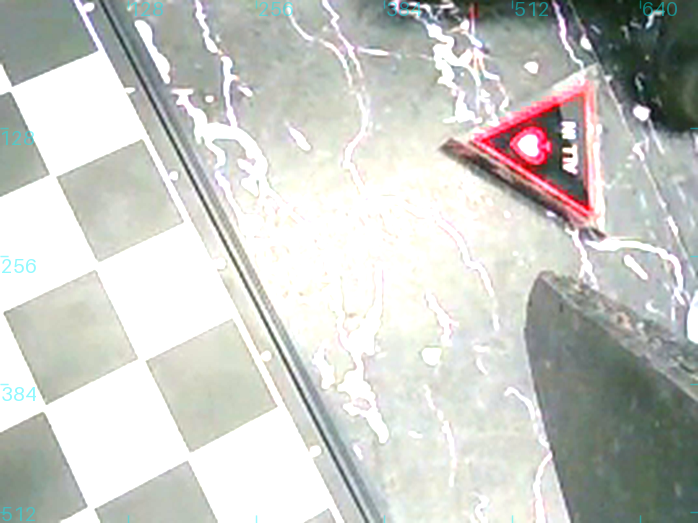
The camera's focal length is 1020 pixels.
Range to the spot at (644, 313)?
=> 0.41 m
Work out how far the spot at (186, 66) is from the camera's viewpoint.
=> 0.39 m
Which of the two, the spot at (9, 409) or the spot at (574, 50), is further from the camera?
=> The spot at (574, 50)
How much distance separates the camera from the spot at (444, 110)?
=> 0.41 m
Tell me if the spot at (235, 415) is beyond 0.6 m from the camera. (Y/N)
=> N
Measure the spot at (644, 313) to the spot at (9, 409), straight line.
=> 0.24 m
